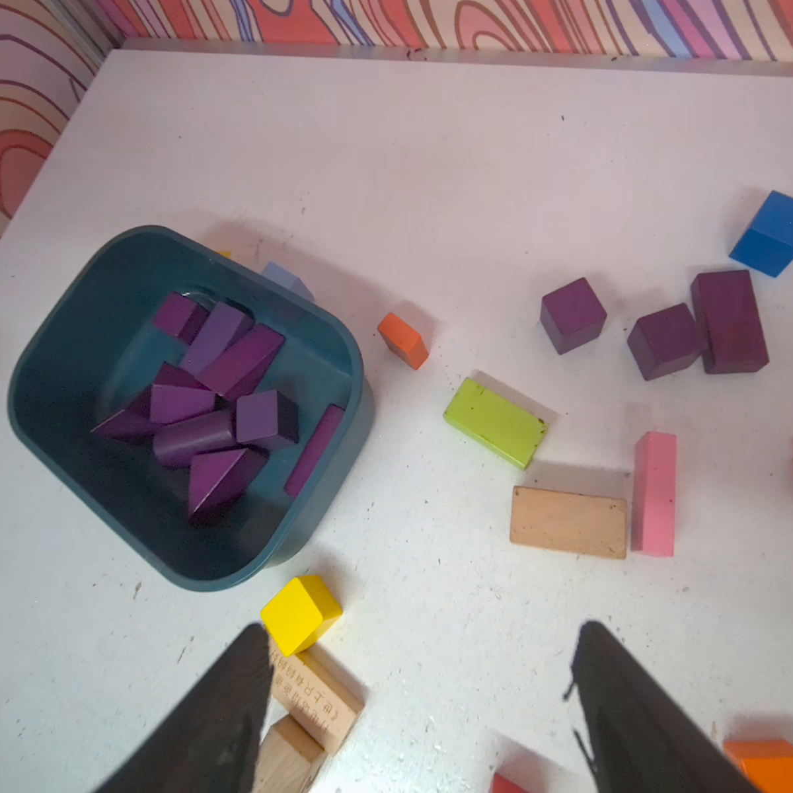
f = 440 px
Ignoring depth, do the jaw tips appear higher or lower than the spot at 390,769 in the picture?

Higher.

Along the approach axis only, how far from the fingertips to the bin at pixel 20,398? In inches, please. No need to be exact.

Roughly 8 inches.

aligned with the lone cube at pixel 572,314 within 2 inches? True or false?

False.

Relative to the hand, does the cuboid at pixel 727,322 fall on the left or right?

Right.

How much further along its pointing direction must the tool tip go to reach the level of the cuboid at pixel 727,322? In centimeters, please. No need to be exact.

Roughly 20 centimeters.

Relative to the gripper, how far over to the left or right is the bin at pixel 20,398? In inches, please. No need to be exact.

Left by 11 inches.

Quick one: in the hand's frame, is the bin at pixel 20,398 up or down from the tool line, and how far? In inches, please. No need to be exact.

Down by 2 inches.

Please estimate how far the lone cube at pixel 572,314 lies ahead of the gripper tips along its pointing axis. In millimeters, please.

Roughly 211 millimeters.

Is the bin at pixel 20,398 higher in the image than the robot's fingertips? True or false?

True.

